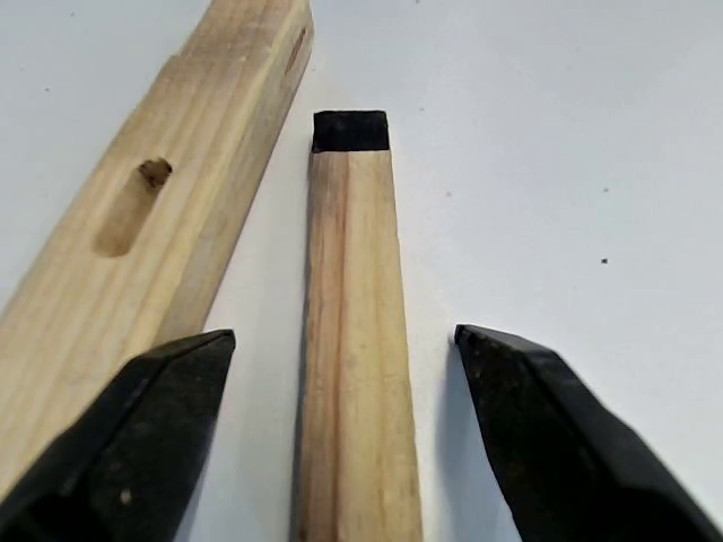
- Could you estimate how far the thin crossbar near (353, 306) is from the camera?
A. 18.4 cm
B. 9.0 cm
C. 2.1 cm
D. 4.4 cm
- B
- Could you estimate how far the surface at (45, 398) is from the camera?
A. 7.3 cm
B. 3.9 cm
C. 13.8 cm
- A
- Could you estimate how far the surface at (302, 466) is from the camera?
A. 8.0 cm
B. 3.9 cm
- A
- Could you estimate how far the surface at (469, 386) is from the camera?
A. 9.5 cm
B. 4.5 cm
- A
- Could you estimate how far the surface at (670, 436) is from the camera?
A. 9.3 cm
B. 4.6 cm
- A
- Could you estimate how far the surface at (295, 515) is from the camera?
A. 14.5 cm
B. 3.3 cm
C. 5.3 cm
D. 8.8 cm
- D
